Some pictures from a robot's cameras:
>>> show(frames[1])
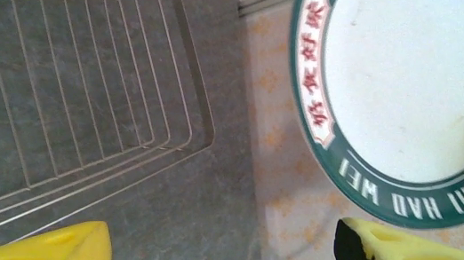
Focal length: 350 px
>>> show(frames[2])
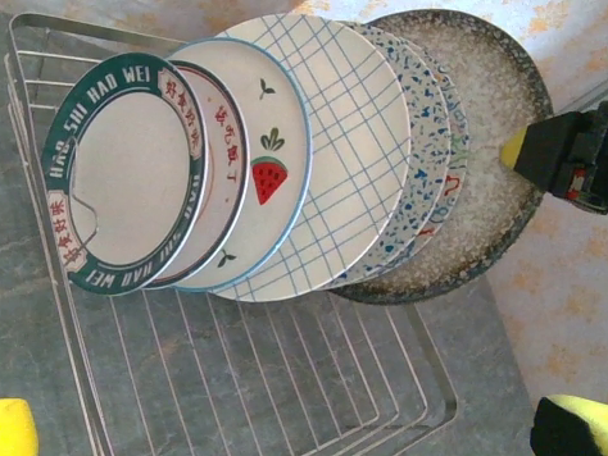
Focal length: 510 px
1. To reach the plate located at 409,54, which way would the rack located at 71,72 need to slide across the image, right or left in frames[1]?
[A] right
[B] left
A
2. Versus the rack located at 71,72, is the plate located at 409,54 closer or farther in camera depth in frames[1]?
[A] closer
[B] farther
A
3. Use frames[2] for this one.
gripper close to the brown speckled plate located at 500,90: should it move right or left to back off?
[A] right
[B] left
B
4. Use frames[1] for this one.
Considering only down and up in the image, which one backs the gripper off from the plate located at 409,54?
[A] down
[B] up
A
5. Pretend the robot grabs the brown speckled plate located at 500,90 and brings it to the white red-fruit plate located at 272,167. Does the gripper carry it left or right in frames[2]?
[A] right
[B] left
B
